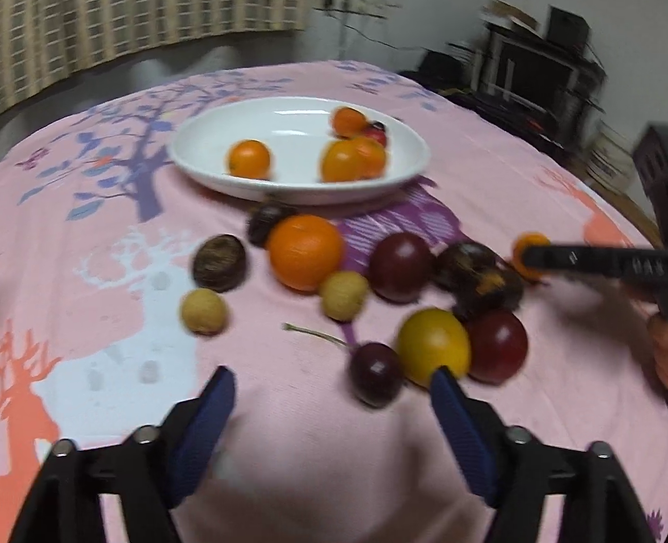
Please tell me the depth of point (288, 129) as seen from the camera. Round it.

14 inches

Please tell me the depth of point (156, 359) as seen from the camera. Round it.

6 inches

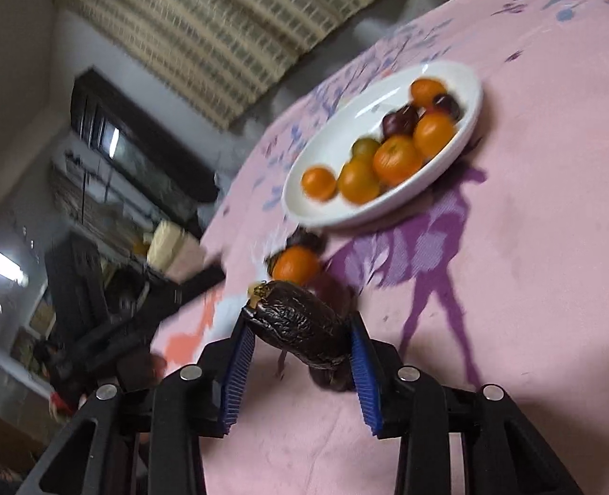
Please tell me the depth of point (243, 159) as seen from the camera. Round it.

53 inches

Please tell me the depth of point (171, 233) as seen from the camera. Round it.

18 inches

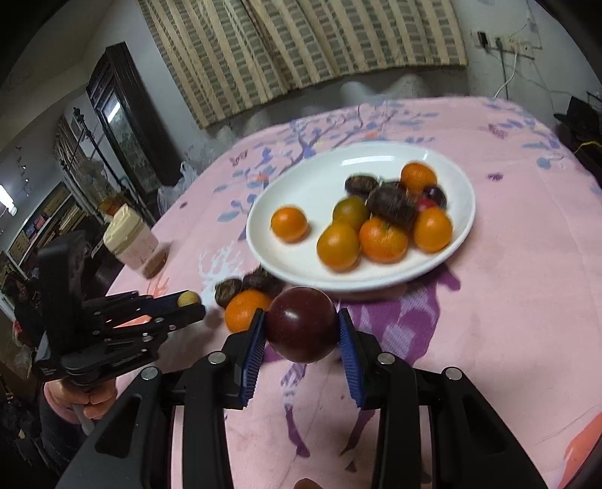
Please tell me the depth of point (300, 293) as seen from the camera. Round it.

4 inches

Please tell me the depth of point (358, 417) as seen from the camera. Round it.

5 inches

